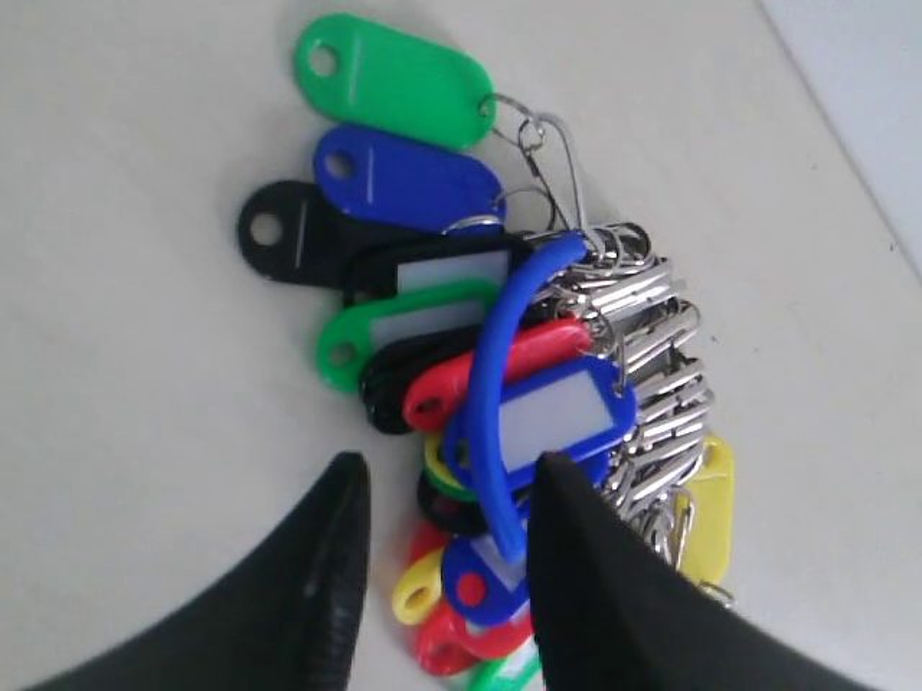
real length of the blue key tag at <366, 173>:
0.046 meters.
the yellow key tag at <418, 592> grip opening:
0.010 meters.
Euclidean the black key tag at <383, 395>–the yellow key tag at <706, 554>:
0.121 meters.
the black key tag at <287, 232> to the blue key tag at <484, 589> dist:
0.090 meters.
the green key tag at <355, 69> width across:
0.022 meters.
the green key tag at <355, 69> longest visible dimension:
0.047 meters.
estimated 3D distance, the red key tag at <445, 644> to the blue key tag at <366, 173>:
0.115 meters.
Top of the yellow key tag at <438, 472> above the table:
0.017 meters.
